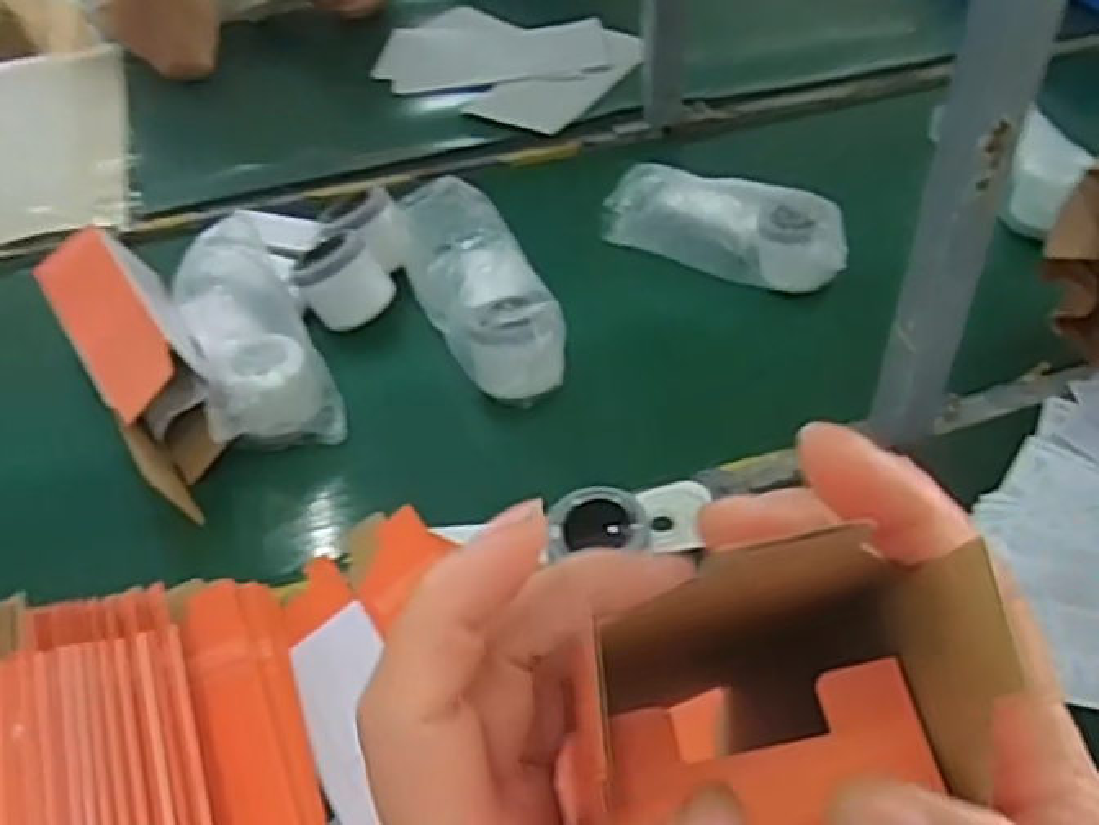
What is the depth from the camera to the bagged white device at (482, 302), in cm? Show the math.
Edges: (414, 190), (547, 393)
Physical size across the line of sight ≈ 17.5 cm
Apparent size = sqrt((547 - 414)^2 + (393 - 190)^2) = 243 px
Focal length ≈ 1020 px
Distance from the camera = focal length * physical size / apparent size = 1020 * 17.5 / 243 = 73.5 cm
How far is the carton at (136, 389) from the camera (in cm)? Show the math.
Edges: (57, 247), (204, 521)
Physical size across the line of sight ≈ 20.5 cm
Apparent size = sqrt((204 - 57)^2 + (521 - 247)^2) = 311 px
Distance from the camera = focal length * physical size / apparent size = 1020 * 20.5 / 311 = 67.2 cm
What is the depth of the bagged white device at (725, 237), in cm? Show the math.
Edges: (603, 206), (847, 251)
Physical size across the line of sight ≈ 19.1 cm
Apparent size = sqrt((847 - 603)^2 + (251 - 206)^2) = 248 px
Distance from the camera = focal length * physical size / apparent size = 1020 * 19.1 / 248 = 78.6 cm
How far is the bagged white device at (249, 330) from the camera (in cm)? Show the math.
Edges: (226, 217), (326, 444)
Physical size across the line of sight ≈ 17.3 cm
Apparent size = sqrt((326 - 226)^2 + (444 - 217)^2) = 248 px
Distance from the camera = focal length * physical size / apparent size = 1020 * 17.3 / 248 = 71.2 cm
